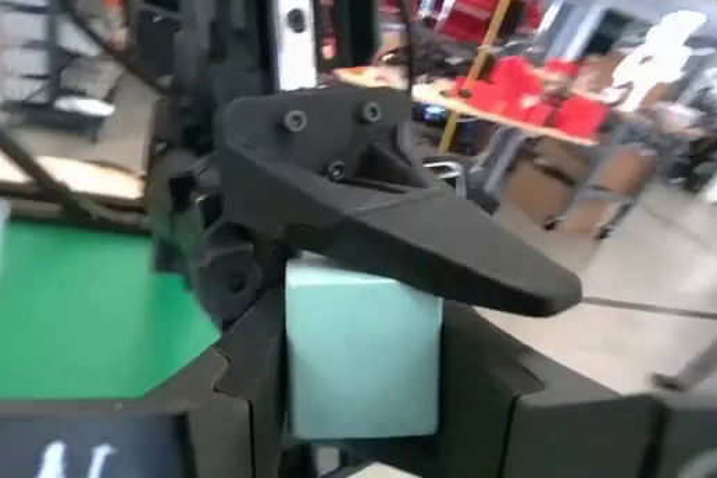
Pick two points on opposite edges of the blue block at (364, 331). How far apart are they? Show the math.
Real span ≈ 3.0 cm
Opposite edges: (364, 274), (364, 437)
Apparent span = 437 - 274 = 163 px
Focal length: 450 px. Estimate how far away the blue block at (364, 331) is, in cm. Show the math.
Depth = focal length · real span / apparent span = 450 · 3.0 / 163 = 8.3 cm
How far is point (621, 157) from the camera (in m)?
3.220
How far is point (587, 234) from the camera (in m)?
3.583
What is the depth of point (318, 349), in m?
0.079
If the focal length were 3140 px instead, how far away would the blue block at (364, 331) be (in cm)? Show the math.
Depth = focal length · real span / apparent span = 3140 · 3.0 / 163 = 57.8 cm
